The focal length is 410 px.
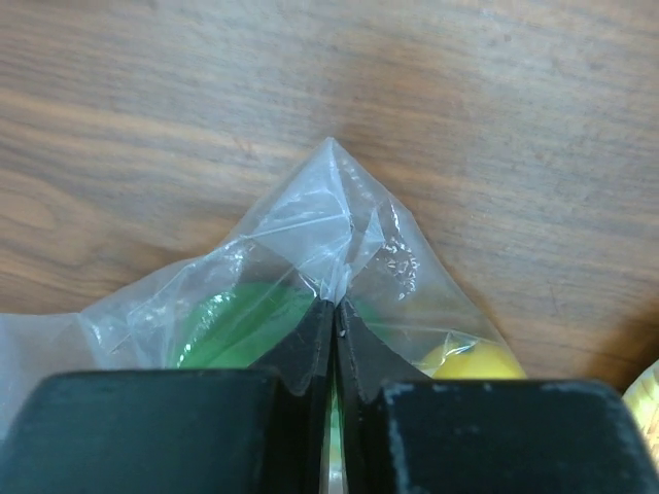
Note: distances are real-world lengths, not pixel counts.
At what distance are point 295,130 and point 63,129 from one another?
10.6 centimetres

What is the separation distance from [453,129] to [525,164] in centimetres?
3.1

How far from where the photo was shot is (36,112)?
0.176m

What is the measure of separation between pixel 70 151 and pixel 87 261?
0.057 meters

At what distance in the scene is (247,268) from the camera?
7.46 inches

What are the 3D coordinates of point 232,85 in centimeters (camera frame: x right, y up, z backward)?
(-4.2, 6.6, -15.9)

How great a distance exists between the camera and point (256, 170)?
173 millimetres

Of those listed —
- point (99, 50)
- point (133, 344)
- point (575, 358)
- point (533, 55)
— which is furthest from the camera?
point (133, 344)

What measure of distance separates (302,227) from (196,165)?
0.054 meters

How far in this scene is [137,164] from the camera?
180 mm

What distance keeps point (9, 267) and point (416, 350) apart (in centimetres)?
21.9

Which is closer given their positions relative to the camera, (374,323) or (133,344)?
(374,323)

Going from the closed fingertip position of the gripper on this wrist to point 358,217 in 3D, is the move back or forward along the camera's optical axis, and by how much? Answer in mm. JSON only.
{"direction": "forward", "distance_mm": 23}

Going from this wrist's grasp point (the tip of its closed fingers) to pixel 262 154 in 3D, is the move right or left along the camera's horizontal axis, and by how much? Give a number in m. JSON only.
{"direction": "left", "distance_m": 0.030}

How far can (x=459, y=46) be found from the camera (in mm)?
143

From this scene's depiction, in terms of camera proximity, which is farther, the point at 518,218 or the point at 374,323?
the point at 374,323

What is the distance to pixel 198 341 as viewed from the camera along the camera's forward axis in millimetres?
200

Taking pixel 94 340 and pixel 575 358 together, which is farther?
pixel 94 340

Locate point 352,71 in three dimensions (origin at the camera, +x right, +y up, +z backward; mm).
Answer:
(6, 68, -151)

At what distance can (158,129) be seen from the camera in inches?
6.76

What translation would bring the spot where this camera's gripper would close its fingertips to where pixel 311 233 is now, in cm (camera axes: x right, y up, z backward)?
(-1.0, 2.7, -2.9)

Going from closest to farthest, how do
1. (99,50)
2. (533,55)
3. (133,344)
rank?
(533,55) < (99,50) < (133,344)

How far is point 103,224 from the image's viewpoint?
19.6cm

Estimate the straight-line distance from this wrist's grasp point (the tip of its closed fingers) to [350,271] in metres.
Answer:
0.032

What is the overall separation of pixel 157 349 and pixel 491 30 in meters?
0.212

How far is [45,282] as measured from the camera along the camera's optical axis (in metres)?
0.217

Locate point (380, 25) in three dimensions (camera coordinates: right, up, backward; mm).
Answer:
(15, 81, -143)
